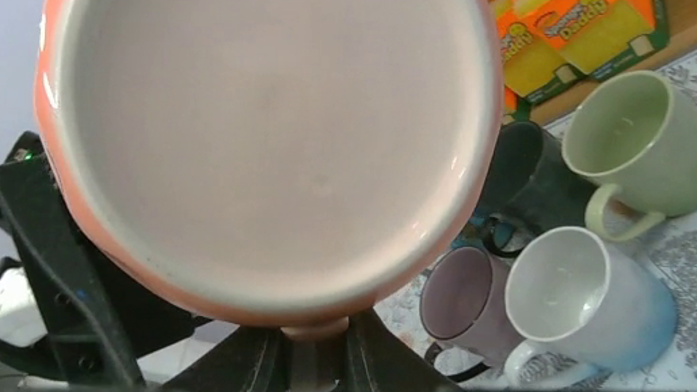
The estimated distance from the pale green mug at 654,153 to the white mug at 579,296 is 129 millimetres.
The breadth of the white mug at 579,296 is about 116 millimetres.
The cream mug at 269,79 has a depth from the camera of 84 millimetres.
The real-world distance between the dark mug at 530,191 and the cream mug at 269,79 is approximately 411 millimetres.
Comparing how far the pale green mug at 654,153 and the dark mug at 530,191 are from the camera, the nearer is the pale green mug.
